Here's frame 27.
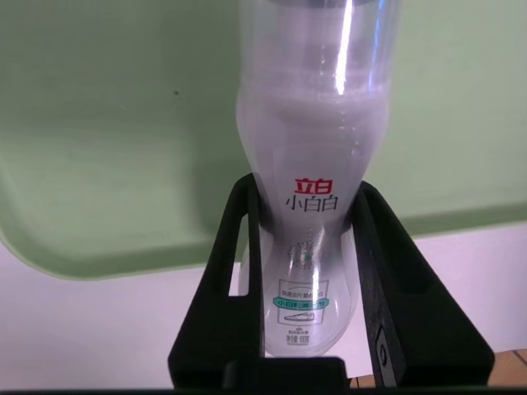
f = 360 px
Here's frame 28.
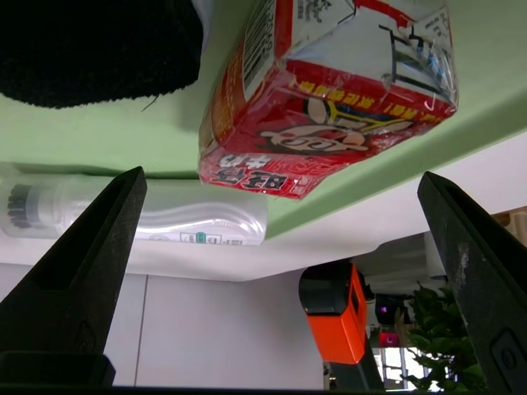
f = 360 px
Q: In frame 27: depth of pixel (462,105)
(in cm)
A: 17.3cm.
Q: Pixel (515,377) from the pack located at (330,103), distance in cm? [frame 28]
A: 7.0cm.
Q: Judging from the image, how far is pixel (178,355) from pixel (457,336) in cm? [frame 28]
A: 283.6cm.
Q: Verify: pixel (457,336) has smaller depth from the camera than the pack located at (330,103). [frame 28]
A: No.
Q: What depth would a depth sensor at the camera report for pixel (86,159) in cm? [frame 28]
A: 20.0cm.
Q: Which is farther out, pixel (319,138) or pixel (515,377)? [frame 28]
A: Pixel (319,138).
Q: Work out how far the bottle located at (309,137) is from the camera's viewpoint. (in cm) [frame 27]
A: 12.6cm.
